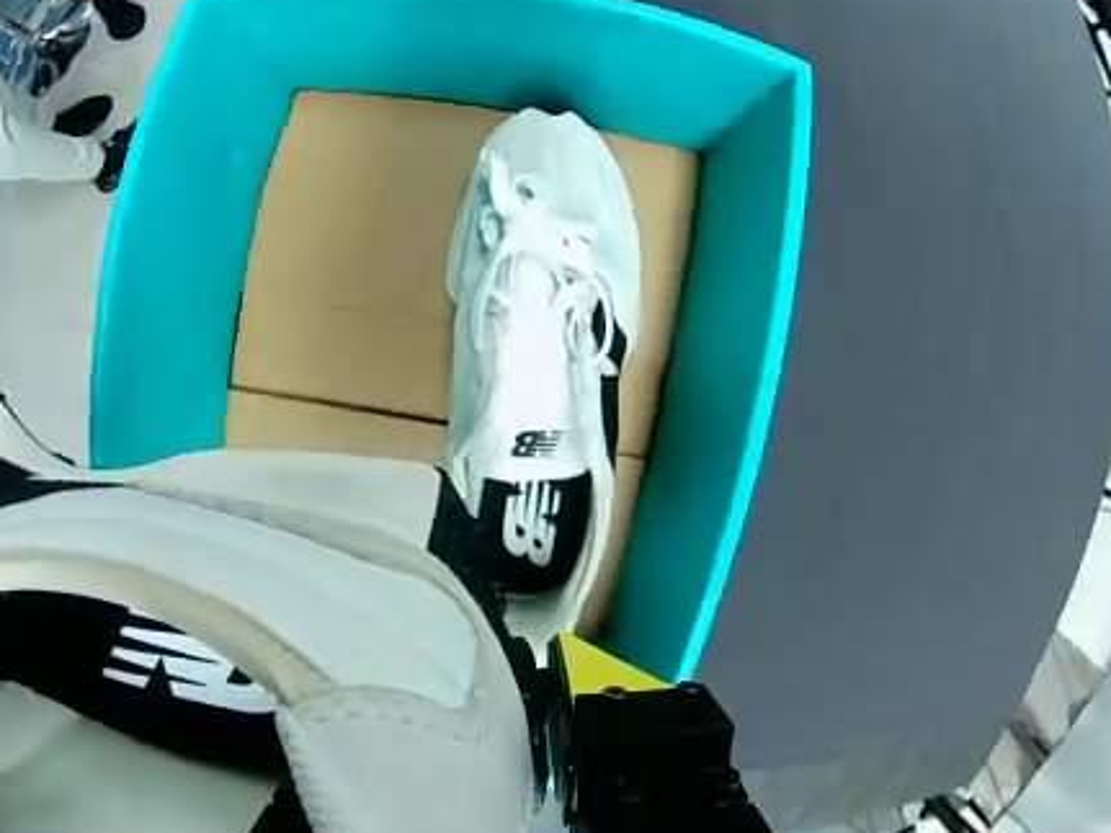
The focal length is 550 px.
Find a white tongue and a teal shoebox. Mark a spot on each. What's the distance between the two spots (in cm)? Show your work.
White tongue: at (534, 439), depth ≈ 23.7 cm
Teal shoebox: at (501, 42), depth ≈ 22.3 cm
Difference across the image ≈ 19.8 cm
Depth difference = 23.7 - 22.3 = 1.4 cm
Distance = √(difference across the image² + depth difference²) = √(19.8² + 1.4²) = 19.8 cm
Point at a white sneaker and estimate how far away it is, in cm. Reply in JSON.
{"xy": [295, 568], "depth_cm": 8.1}
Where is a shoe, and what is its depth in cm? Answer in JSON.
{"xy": [547, 246], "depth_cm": 23.6}
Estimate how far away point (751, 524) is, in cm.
36.0
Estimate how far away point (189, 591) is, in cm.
7.0
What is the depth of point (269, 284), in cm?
32.2
